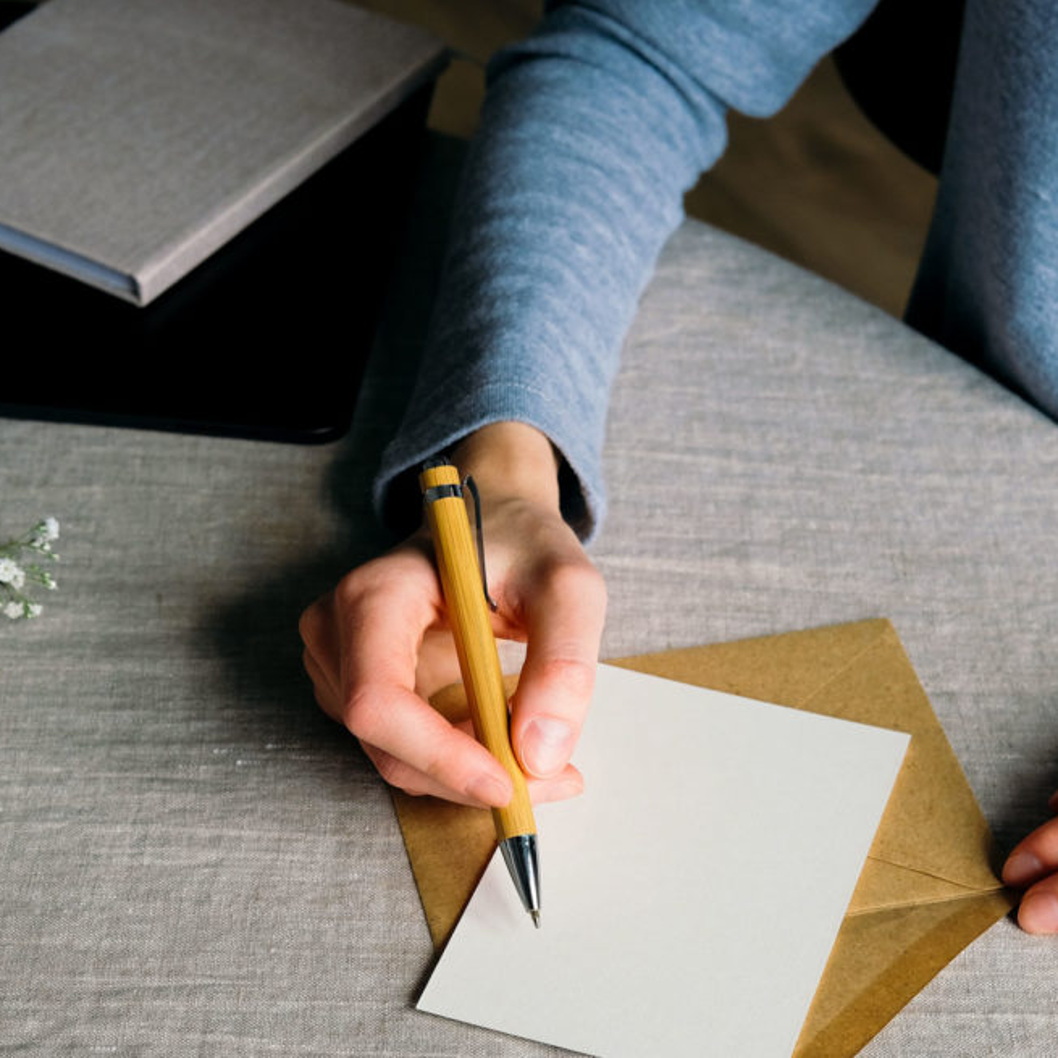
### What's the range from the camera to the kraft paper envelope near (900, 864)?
Close to 21.2 in.

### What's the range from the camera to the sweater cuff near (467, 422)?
Close to 23.7 in.

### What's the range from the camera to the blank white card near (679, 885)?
Close to 20.8 in.

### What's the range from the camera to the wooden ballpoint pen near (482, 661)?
Close to 21.0 in.

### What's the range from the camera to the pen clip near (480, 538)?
Close to 22.2 in.

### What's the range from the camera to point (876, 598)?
Close to 23.8 in.

